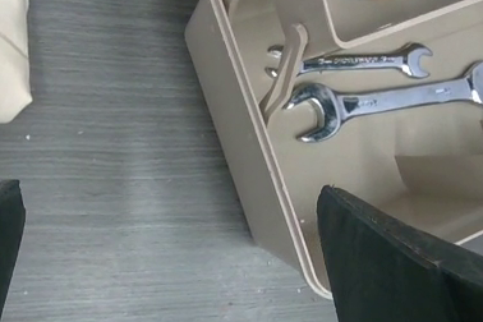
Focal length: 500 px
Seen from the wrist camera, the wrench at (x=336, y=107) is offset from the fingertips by 131 millimeters right.
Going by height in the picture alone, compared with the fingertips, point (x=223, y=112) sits higher.
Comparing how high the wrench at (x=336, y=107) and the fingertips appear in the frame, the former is higher.
